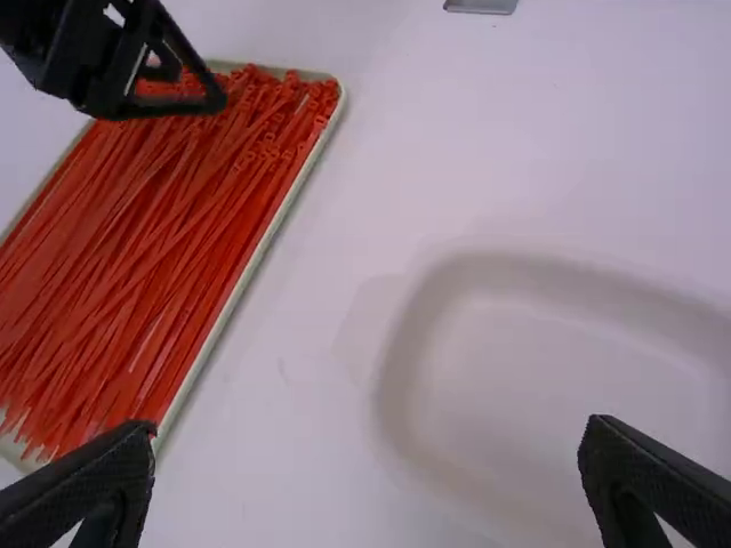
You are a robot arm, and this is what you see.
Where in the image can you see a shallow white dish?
x=537, y=378

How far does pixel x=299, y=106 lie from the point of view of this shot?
Measured from the camera, pixel x=299, y=106 is 38 centimeters away.

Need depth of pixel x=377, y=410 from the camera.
Pixel x=377, y=410 sits 23 centimeters from the camera.

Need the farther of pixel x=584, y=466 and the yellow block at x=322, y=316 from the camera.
This image doesn't seem to have a yellow block in it.

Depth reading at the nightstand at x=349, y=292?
There isn't a nightstand in this view.

